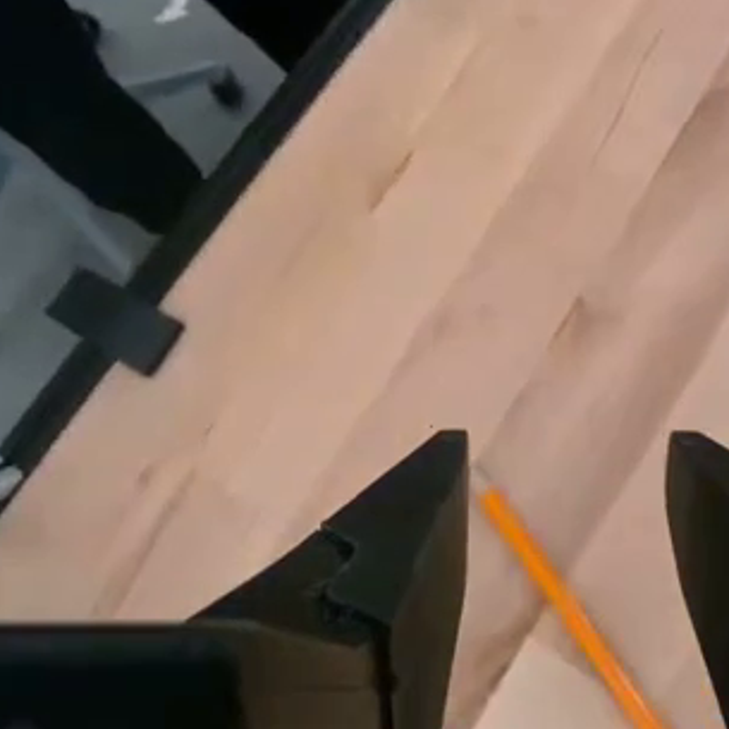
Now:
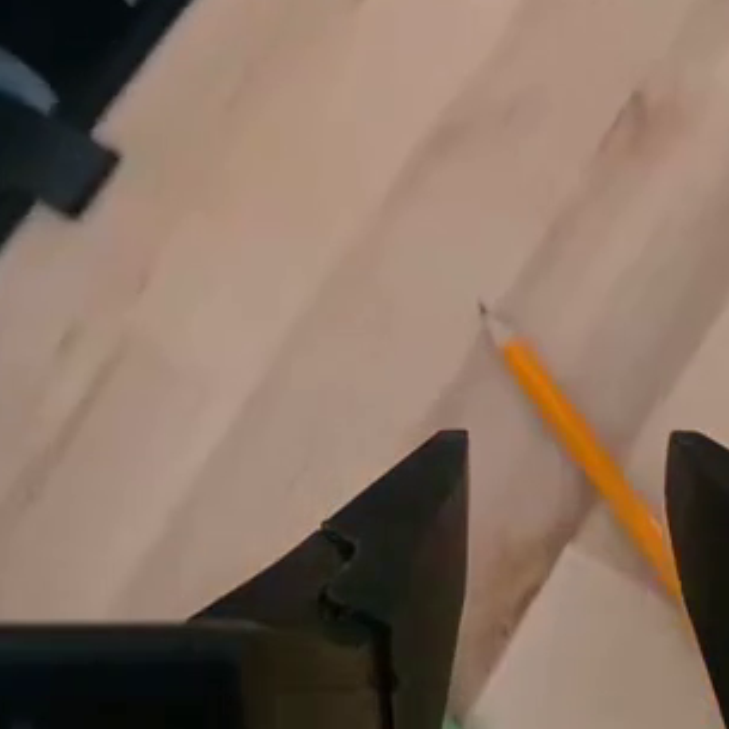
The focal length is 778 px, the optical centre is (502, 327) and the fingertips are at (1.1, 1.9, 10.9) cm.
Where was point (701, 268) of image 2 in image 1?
[622, 437]
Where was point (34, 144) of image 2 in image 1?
[114, 312]
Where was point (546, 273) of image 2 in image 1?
[512, 437]
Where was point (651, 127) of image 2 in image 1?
[588, 327]
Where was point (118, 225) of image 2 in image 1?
[184, 384]
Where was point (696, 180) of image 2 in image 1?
[620, 369]
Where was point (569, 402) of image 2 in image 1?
[528, 535]
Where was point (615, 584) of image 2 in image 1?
[565, 670]
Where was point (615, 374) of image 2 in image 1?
[561, 514]
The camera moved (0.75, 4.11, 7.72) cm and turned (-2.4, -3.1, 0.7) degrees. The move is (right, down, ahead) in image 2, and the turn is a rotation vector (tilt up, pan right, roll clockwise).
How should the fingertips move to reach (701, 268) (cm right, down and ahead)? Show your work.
Same point in image 1: (622, 437)
Lens distortion: small
With the camera's turn undone = (622, 437) rotated by (2.4, 3.1, -0.7) degrees = (666, 403)
Disparity in y = 403 - 268 = 135 px
Pixels from centre = 403 - 327 = 76 px
Depth = (focal length * move down - pixels from centre * move ahead) / disparity = (778 * 4.11 - 76 * 7.72) / 135 = (3197.58 - 586.72) / 135 = 2610.86 / 135 = 19.3 cm
Right of the camera = (x - centre x) * depth / focal length = (701 - 502) * 19.3 / 778 = 4.9 cm
Down from the camera = (y - centre y) * depth / focal length = (268 - 327) * 19.3 / 778 = -1.5 cm
From the fingertips = (right, down, depth) - fingertips = (4.9, -1.5, 19.3) - (1.1, 1.9, 10.9) = (3.8, -3.4, 8.4) cm
Between the fingers? no
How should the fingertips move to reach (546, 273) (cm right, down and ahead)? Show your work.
Same point in image 1: (512, 437)
Lens distortion: small
With the camera's turn undone = (512, 437) rotated by (2.4, 3.1, -0.7) degrees = (555, 404)
Disparity in y = 404 - 273 = 131 px
Pixels from centre = 404 - 327 = 77 px
Depth = (focal length * move down - pixels from centre * move ahead) / disparity = (778 * 4.11 - 77 * 7.72) / 131 = (3197.58 - 594.44) / 131 = 2603.14 / 131 = 19.9 cm
Right of the camera = (x - centre x) * depth / focal length = (546 - 502) * 19.9 / 778 = 1.1 cm
Down from the camera = (y - centre y) * depth / focal length = (273 - 327) * 19.9 / 778 = -1.4 cm
From the fingertips = (right, down, depth) - fingertips = (1.1, -1.4, 19.9) - (1.1, 1.9, 10.9) = (0.0, -3.3, 9.0) cm
Between the fingers? no
